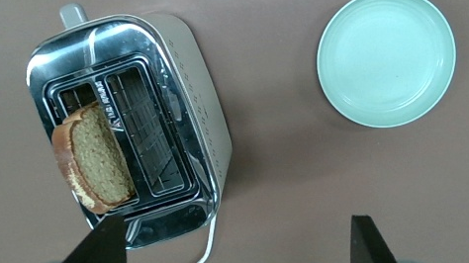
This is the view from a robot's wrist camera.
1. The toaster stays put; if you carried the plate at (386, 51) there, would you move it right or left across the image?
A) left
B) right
A
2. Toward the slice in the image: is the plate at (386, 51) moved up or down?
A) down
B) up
A
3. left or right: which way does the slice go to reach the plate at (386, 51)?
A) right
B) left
A
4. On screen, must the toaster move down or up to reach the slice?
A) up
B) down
B
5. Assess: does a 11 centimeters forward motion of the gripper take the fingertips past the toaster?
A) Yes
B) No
B
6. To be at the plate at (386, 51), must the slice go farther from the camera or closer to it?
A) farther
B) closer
A
